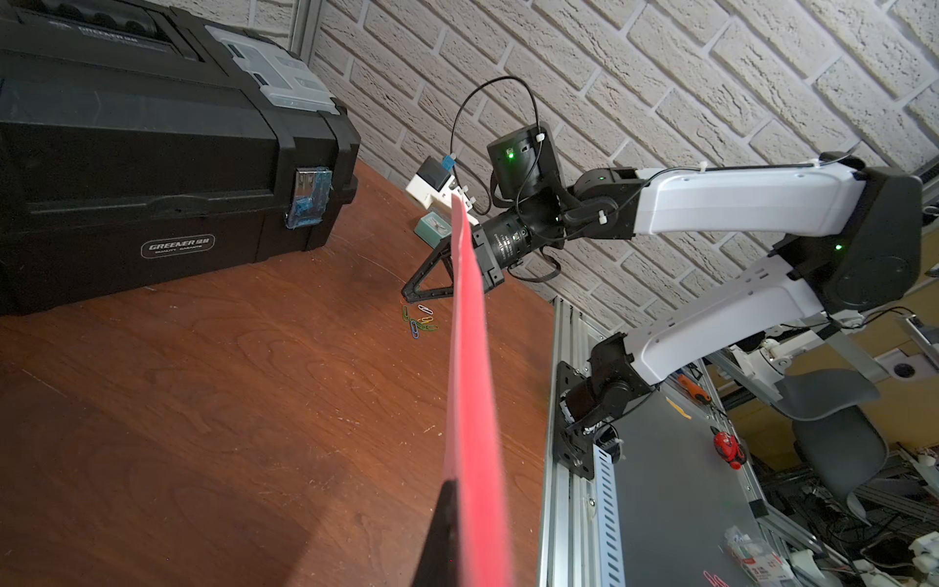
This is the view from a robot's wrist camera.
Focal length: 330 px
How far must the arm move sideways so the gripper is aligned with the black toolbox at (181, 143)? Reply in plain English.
Roughly 22.4 centimetres left.

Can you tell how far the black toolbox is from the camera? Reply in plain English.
Approximately 26.2 centimetres.

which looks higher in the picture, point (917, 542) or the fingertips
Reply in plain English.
In the picture, the fingertips appear higher than point (917, 542).

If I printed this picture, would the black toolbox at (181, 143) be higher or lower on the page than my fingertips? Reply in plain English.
The black toolbox at (181, 143) is higher in the picture.

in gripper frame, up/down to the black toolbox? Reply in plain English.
Go 7.6 centimetres up.

